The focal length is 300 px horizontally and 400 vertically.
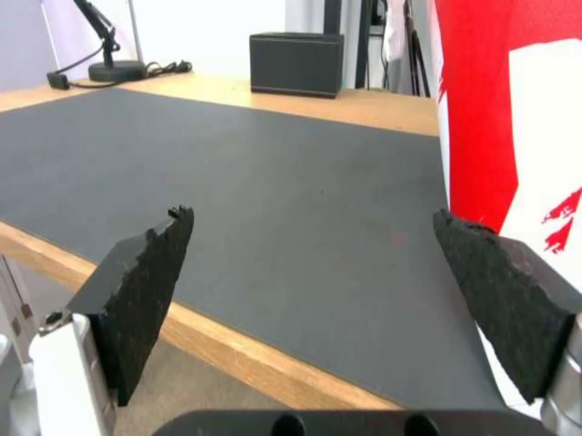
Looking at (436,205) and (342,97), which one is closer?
(436,205)

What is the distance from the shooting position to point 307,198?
0.330 m

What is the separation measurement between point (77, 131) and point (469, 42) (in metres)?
0.562

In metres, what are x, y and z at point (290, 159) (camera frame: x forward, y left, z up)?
(0.409, 0.005, 0.062)

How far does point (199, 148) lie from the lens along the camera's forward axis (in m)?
0.436

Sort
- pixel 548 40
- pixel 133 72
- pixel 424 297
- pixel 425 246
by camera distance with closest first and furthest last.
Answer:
pixel 548 40, pixel 424 297, pixel 425 246, pixel 133 72

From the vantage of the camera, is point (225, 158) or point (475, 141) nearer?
point (475, 141)

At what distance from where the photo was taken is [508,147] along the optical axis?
140 mm

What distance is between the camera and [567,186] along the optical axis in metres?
0.123

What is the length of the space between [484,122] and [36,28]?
141.9 cm

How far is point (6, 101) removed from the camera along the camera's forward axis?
2.000 feet

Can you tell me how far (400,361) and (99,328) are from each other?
16.4 centimetres

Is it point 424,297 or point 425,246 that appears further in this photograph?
point 425,246

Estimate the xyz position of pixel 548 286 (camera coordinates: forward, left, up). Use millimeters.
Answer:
(77, -67, -13)

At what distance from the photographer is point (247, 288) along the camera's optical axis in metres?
0.228

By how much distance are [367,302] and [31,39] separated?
4.444ft

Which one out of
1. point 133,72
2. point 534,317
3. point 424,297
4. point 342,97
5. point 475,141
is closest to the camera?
point 534,317

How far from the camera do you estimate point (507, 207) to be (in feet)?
0.476

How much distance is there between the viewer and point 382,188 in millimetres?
347

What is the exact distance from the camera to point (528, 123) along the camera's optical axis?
0.428ft

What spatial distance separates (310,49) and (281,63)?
2.77 inches

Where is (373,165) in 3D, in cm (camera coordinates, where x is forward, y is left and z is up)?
(39.8, -10.6, 5.5)

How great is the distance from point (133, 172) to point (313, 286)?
0.278 meters
